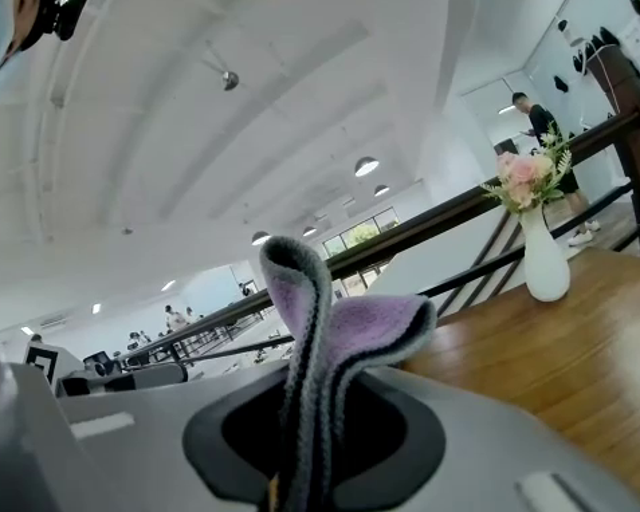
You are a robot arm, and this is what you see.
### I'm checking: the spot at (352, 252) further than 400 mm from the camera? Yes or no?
Yes

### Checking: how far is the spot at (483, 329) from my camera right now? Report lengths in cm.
46.3

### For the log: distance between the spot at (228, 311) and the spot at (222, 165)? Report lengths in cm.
456.3

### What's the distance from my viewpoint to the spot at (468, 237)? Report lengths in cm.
199.5

